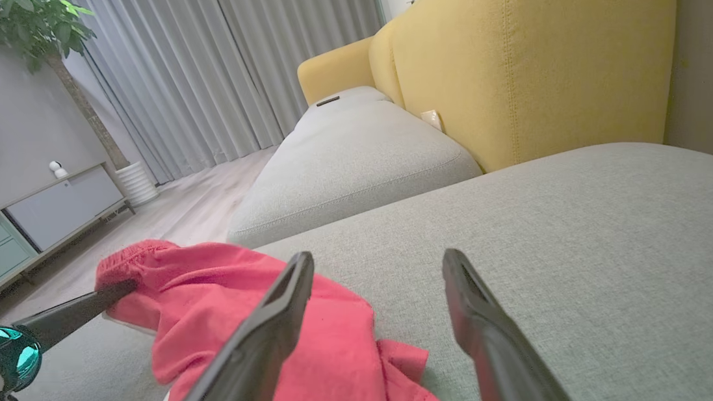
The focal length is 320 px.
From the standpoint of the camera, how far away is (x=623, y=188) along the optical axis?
0.294 m

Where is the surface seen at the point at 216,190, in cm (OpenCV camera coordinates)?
(-110.9, -7.2, 262.9)

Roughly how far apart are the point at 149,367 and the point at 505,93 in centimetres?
60.0

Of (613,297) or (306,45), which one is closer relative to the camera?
(613,297)

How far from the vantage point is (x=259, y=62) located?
350.4cm

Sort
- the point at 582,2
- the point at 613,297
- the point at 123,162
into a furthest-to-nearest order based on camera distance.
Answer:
the point at 123,162 → the point at 582,2 → the point at 613,297

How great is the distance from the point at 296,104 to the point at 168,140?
1.478m

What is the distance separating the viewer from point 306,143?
3.366 ft

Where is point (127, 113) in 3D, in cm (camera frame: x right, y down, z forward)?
(-244.7, -92.6, 361.8)

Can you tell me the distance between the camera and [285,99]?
143.46 inches

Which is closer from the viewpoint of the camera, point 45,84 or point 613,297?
point 613,297

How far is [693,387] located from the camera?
13.0cm

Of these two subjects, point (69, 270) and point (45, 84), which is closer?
point (69, 270)

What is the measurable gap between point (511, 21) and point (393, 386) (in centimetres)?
54.3

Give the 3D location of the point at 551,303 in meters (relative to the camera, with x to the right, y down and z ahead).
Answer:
(0.128, 0.068, 0.197)

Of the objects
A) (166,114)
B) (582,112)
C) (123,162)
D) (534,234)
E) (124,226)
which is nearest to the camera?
(534,234)

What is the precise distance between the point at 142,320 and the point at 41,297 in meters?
2.178

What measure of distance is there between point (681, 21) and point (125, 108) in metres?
4.367

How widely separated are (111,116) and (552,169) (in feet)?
14.078

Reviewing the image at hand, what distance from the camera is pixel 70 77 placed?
289.3 centimetres

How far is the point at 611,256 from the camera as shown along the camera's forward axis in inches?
8.60

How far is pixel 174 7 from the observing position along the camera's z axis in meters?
3.301

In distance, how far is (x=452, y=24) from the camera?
2.153 ft
